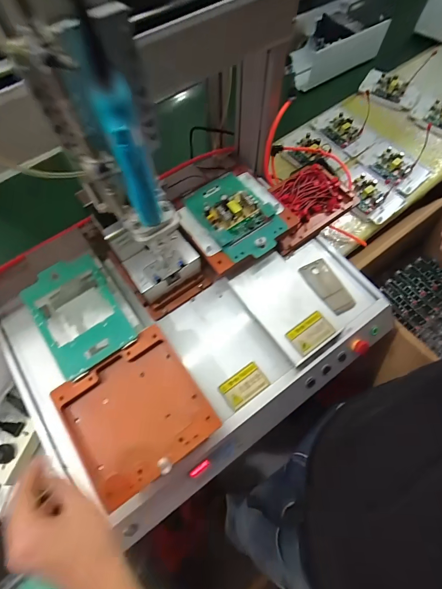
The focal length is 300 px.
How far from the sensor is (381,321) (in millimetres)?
579

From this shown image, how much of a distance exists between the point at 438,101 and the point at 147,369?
1136 mm

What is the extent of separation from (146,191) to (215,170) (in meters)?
0.419

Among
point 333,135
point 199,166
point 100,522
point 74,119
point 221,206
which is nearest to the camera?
point 74,119

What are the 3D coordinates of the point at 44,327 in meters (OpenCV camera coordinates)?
(-0.295, 0.055, 0.505)

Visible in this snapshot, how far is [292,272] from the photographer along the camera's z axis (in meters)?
0.610

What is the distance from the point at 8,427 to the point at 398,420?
69.4 centimetres

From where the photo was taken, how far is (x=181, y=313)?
592mm

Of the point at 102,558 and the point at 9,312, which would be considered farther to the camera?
the point at 9,312

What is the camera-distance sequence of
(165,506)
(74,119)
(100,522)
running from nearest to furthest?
(74,119)
(100,522)
(165,506)

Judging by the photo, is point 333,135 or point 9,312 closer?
point 9,312

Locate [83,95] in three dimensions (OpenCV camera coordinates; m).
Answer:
(-0.118, -0.170, 0.259)

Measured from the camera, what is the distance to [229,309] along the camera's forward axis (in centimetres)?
59.6

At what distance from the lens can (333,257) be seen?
63.3cm

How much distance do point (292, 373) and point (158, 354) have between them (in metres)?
0.237

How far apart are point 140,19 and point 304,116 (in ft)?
2.912

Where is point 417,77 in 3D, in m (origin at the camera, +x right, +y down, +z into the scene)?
(0.595, -0.659, 0.916)

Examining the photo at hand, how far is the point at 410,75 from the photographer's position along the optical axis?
36.28 inches

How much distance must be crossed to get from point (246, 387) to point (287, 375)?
0.249 feet

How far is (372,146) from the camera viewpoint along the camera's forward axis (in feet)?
2.883

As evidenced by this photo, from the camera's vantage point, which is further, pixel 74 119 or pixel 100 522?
pixel 100 522

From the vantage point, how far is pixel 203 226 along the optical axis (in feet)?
1.941

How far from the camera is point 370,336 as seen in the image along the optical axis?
0.574 m
